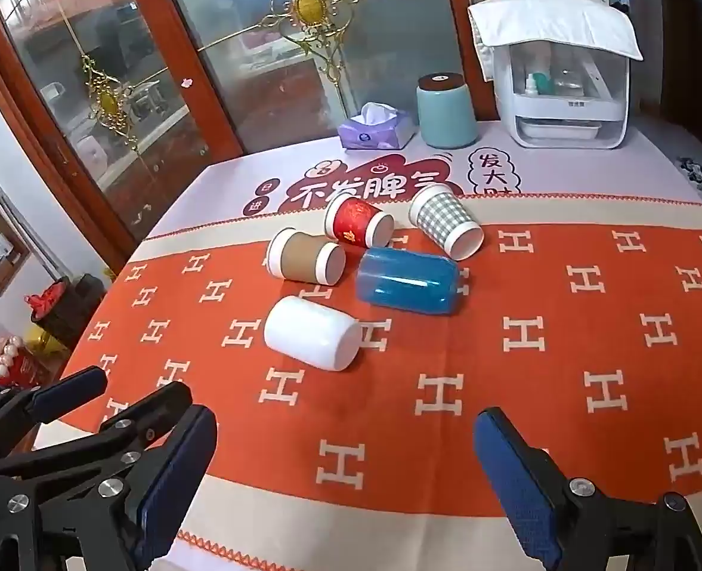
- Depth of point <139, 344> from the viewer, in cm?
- Maybe 52.6 centimeters.
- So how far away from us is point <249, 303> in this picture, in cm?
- It's about 51.6 centimeters away.
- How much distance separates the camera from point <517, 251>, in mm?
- The camera is 453 millimeters from point <517, 251>.
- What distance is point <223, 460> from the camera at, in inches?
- 13.9 inches from the camera.
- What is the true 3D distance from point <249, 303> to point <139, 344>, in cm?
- About 21.0 centimeters apart.
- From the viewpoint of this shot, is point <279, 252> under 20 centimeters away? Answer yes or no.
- no
